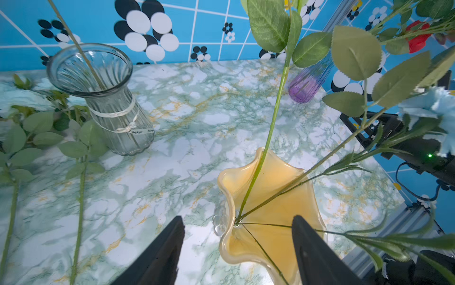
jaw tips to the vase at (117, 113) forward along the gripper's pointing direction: 19 cm
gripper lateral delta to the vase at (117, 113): left: 20 cm
